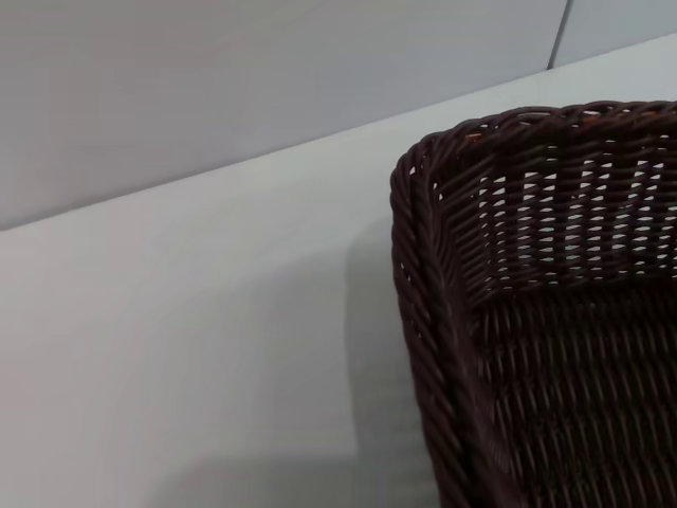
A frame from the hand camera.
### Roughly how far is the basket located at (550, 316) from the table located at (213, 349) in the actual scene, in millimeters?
about 172 mm

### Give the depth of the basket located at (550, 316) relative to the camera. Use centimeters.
about 33.0 cm

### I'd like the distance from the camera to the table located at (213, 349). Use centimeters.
about 32.7 cm

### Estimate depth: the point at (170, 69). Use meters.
about 0.347 m

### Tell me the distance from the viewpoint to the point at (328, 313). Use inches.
about 13.4 in

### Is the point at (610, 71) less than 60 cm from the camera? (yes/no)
yes

